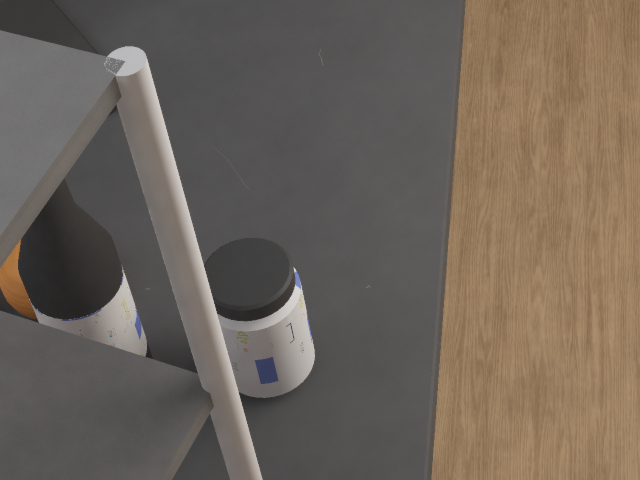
**Which is at less depth: the spot at pixel (457,227) or the spot at pixel (281,346)?**
The spot at pixel (281,346).

**Out of the spot at pixel (105,322) and the spot at pixel (145,278), which one is the farther away?**
The spot at pixel (145,278).

**Is the spot at pixel (104,269) further back in the scene than the spot at pixel (195,391)? (yes/no)**
Yes.

**Say the depth of the jar seen at (261,316). Round it. Don't use digits.**
Thirty-nine inches.

**What's the camera depth reading for the spot at pixel (268,249)? Round it. Don't use digits.**
Forty inches.

